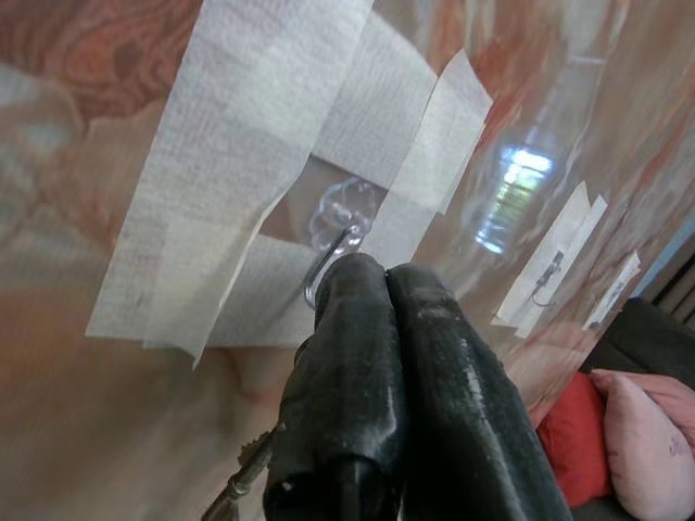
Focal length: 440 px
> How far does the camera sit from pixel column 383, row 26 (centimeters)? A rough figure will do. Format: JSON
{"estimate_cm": 10}
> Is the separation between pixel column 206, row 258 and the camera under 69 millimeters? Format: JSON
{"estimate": false}
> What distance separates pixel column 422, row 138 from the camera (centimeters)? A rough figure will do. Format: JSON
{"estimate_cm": 13}
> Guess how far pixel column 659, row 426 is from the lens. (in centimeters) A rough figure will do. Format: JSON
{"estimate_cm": 93}
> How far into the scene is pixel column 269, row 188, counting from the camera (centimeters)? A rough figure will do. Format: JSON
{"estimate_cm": 10}
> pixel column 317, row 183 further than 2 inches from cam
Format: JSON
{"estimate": true}
